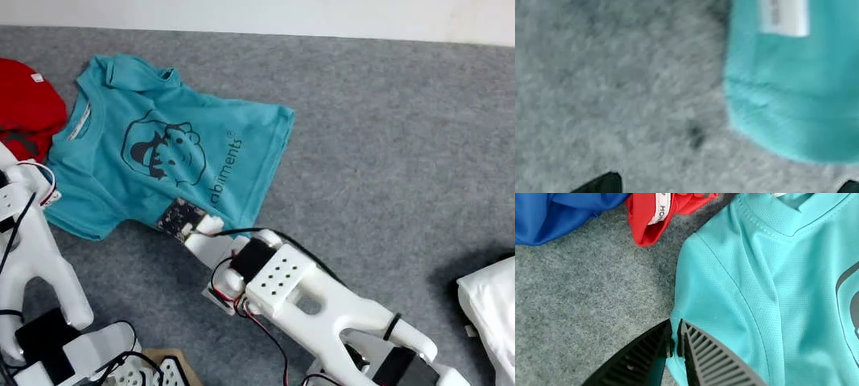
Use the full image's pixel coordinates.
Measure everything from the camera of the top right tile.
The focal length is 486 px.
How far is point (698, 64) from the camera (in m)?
0.165
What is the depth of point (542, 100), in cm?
16.7
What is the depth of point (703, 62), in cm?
16.5
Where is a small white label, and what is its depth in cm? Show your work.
Pixel: (782, 9)
Edge pixels: (757, 9), (807, 9)
Span in the image = 807 − 757 = 50 px
Physical span ≈ 1.6 cm
Depth = focal length × physical span / span in the image = 486 × 1.6 / 50 = 15.6 cm
